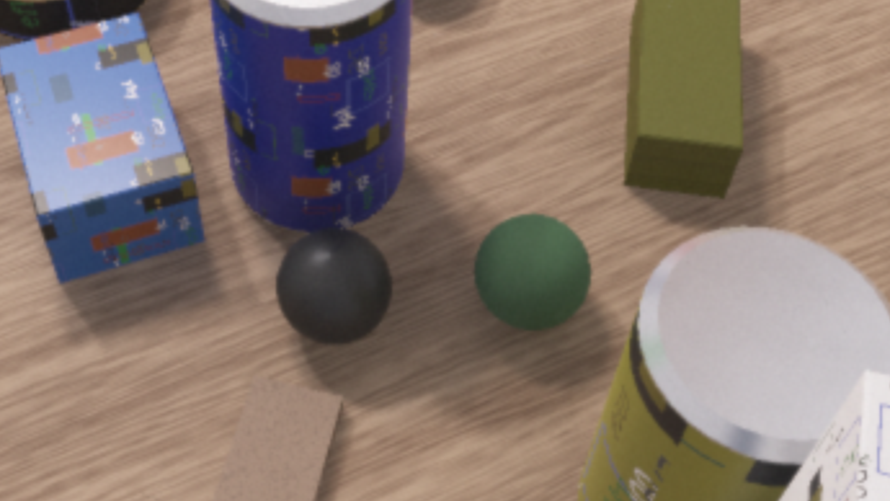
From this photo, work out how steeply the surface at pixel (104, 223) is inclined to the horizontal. Roughly 90°.
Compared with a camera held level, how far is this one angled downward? Roughly 58°.
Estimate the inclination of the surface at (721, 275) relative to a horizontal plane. Roughly 0°.
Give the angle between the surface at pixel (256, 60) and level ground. Roughly 90°.
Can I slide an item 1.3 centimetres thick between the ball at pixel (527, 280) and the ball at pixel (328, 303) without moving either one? Yep.
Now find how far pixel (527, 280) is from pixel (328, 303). Roughly 6.6 centimetres.
